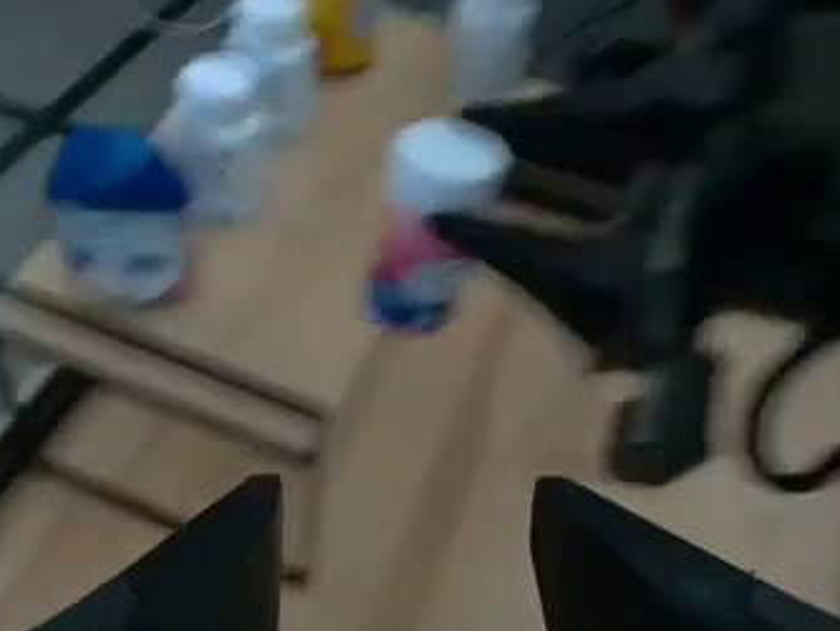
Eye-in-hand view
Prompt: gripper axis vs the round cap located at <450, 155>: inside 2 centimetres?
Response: no

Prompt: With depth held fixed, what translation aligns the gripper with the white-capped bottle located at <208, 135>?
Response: left: 8.6 centimetres; up: 2.9 centimetres

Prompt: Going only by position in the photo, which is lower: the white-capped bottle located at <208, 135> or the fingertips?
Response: the fingertips

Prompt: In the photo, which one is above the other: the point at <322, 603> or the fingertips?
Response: the fingertips

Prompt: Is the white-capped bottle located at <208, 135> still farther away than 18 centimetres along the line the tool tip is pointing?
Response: yes

